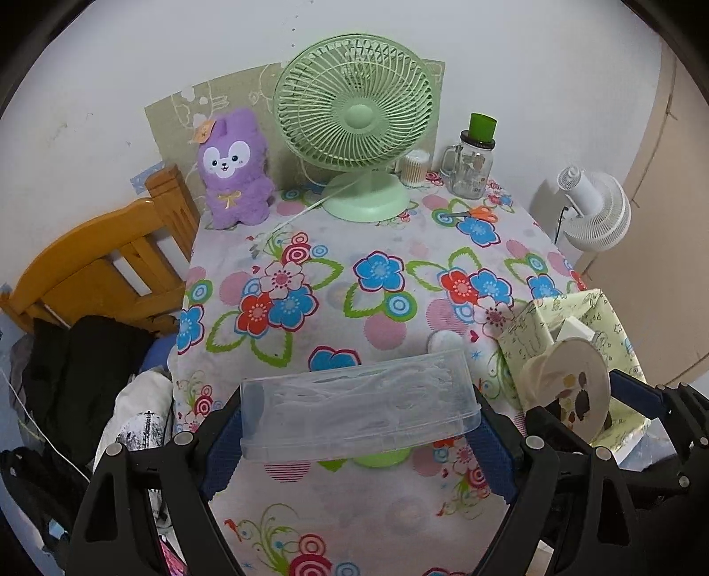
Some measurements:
**Is the point at [486, 397] nearer to the camera than the point at [312, 395], or the other way round?**
the point at [312, 395]

**Which is farther from the spot the photo was taken from, the point at [157, 361] or the point at [221, 381]?**
the point at [157, 361]

**Camera distance of the point at [371, 427]? Use cm.**
9.0 centimeters

**Could you check which is nearer to the camera, the point at [535, 289] or the point at [469, 210]?**
the point at [535, 289]

